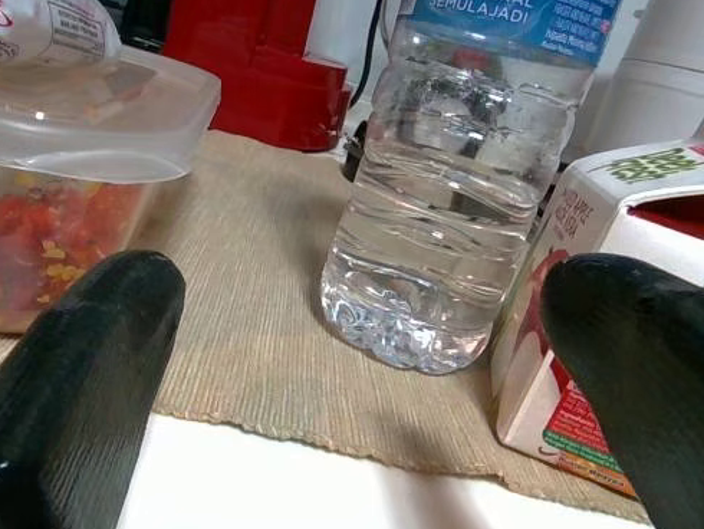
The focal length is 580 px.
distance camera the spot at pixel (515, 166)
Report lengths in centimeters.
Roughly 16.0 cm
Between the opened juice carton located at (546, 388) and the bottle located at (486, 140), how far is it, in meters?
Roughly 0.065 m
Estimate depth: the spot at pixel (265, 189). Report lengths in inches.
Roughly 11.9 in
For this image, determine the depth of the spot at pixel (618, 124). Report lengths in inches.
Roughly 18.4 in
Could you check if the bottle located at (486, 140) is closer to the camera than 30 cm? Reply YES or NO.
YES
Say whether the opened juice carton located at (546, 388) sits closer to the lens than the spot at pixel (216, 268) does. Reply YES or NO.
YES
